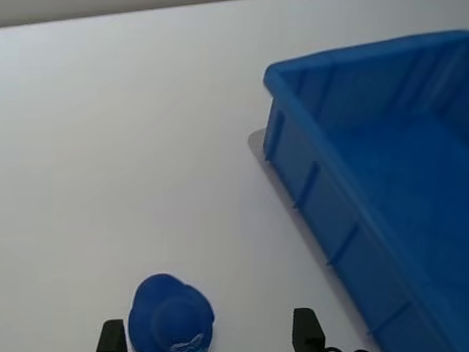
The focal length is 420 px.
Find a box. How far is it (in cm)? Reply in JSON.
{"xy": [344, 59], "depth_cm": 27.5}
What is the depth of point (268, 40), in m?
0.407
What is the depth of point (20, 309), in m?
0.228
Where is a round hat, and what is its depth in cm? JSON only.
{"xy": [171, 321], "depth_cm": 20.2}
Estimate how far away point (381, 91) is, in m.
0.313
